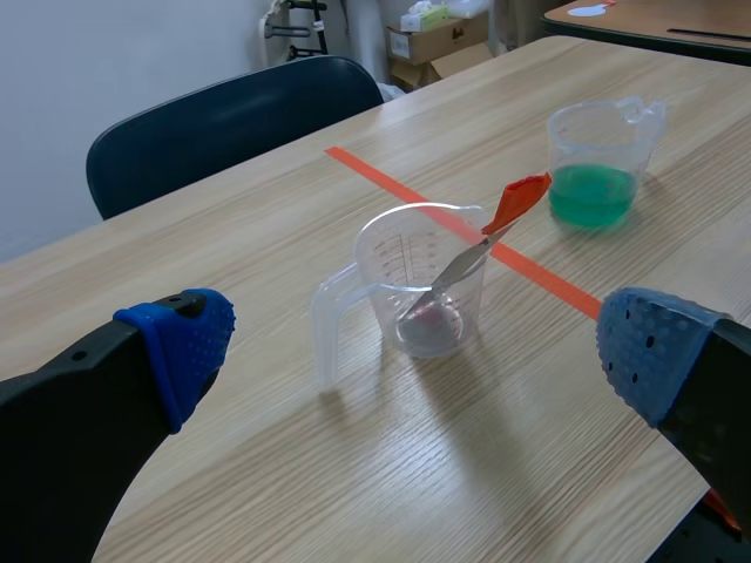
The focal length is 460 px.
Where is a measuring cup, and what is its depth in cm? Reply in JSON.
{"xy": [629, 126], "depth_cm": 42.1}
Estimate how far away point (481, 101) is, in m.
0.667
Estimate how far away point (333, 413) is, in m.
0.322
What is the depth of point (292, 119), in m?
0.684
